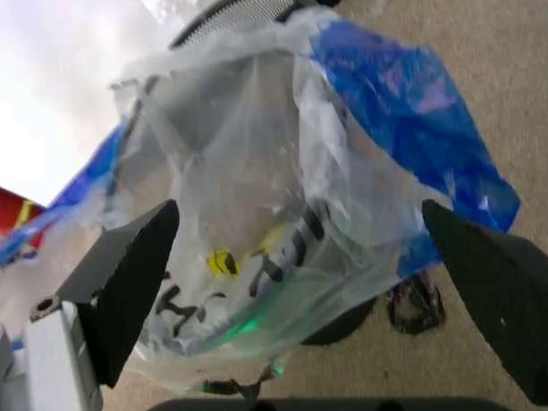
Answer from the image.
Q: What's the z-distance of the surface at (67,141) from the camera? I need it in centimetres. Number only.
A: 68
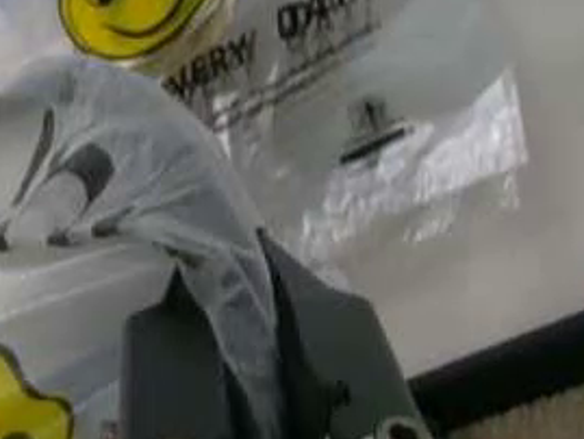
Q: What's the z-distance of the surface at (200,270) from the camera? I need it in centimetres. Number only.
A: 12
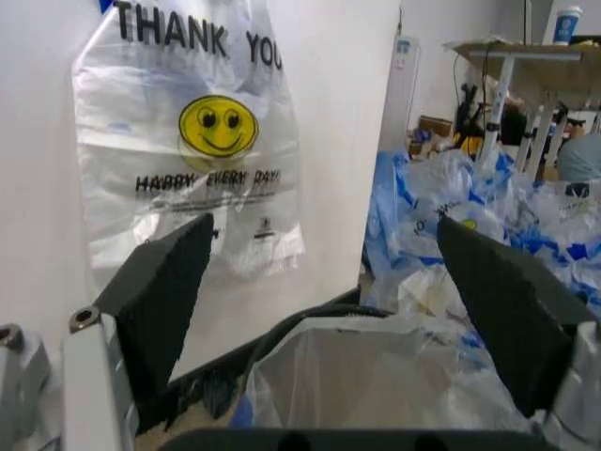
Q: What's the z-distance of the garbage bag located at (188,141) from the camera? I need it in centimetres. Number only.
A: 39
